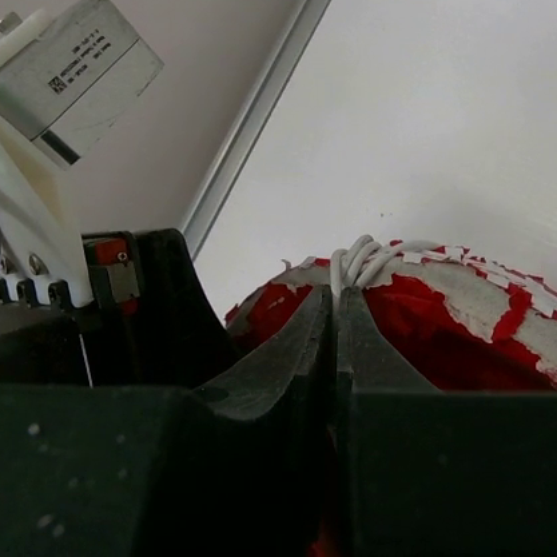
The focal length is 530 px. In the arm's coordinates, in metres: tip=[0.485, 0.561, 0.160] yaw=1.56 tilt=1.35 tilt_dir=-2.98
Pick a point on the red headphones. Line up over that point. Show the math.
Red headphones: pixel (493, 330)
Going straight down, the gripper lands at: (509, 363)
Gap right in the image: about 0.036 m (as if seen from straight overhead; perspective puts the point's pixel left of the landing spot)
Gap up in the image: about -0.010 m (as if seen from straight overhead; perspective puts the point's pixel above the landing spot)
Image right, in the arm's axes = (cos(yaw), sin(yaw)) = (cos(1.56), sin(1.56)) = (0.011, 1.000)
Image up, in the arm's axes = (-sin(yaw), cos(yaw)) = (-1.000, 0.011)
Move = gap right * image right + gap up * image up = 0.036 * (0.011, 1.000) + (-0.010) * (-1.000, 0.011) = (0.010, 0.036) m
Target = tip + move = (0.485, 0.561) + (0.010, 0.036) = (0.495, 0.597) m
Distance to move = sqrt(0.010^2 + 0.036^2) = 0.037 m
Lined up already (within 0.02 m)? 0.037 >= 0.02, so no
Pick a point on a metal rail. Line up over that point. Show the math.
Metal rail: pixel (273, 90)
Going straight down, the gripper lands at: (509, 363)
Gap right in the image: about -0.165 m
Gap up in the image: about 0.228 m
Image right, in the arm's axes = (cos(yaw), sin(yaw)) = (cos(1.56), sin(1.56)) = (0.011, 1.000)
Image up, in the arm's axes = (-sin(yaw), cos(yaw)) = (-1.000, 0.011)
Move = gap right * image right + gap up * image up = -0.165 * (0.011, 1.000) + 0.228 * (-1.000, 0.011) = (-0.230, -0.162) m
Target = tip + move = (0.485, 0.561) + (-0.230, -0.162) = (0.255, 0.399) m
Distance to move = sqrt((-0.230)^2 + (-0.162)^2) = 0.281 m
Lined up already (within 0.02 m)? 0.281 >= 0.02, so no
